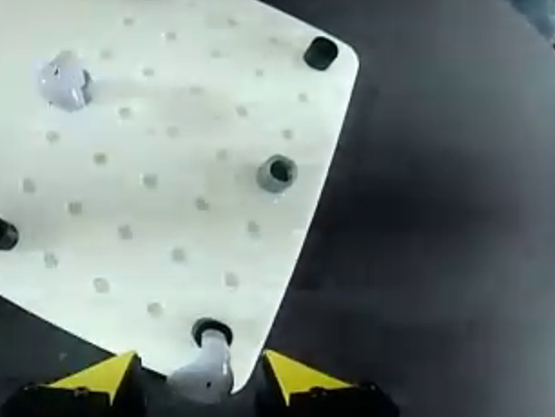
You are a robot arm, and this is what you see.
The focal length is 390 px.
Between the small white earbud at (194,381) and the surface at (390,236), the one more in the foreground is the small white earbud at (194,381).
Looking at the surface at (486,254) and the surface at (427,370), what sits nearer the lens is the surface at (427,370).
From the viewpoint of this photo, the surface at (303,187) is 5.8 inches away.
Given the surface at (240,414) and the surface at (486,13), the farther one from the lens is the surface at (486,13).
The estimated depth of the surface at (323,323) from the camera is 5.7 inches.
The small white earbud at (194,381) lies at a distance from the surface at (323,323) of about 2.7 inches.
